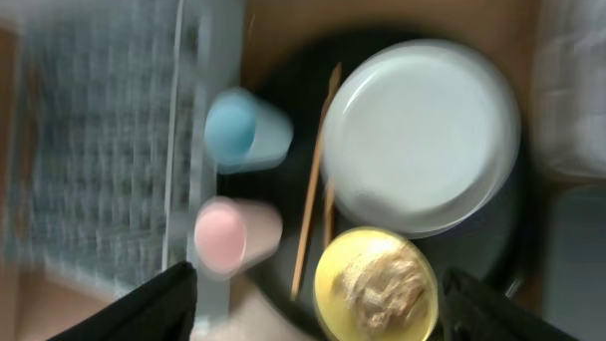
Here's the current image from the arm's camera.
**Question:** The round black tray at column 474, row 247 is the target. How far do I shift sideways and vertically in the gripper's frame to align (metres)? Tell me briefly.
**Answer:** You'd move 0.149 metres right and 0.130 metres down.

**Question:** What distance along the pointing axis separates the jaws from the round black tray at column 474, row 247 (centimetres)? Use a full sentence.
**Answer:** The round black tray at column 474, row 247 lies ahead of the gripper tips, along the gripper axis, by 17.3 centimetres.

